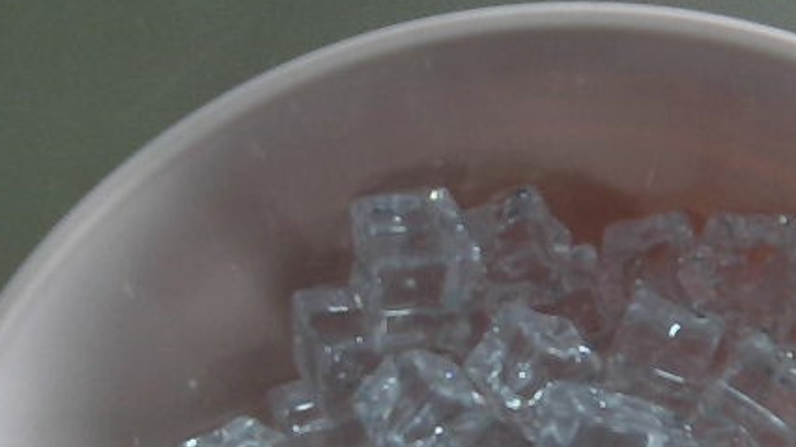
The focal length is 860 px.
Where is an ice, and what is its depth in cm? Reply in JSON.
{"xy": [529, 350], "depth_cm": 17.5}
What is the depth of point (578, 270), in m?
0.176
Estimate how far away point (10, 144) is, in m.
0.227
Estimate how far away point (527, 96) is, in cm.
13.8
